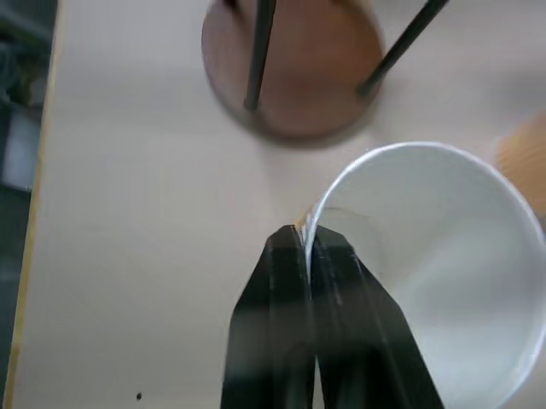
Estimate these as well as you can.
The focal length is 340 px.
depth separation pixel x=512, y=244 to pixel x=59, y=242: 7.9 cm
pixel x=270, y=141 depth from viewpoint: 19.0 cm
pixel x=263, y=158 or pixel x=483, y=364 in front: pixel x=483, y=364
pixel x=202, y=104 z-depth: 18.9 cm
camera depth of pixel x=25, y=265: 16.3 cm
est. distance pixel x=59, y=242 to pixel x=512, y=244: 18.7 cm
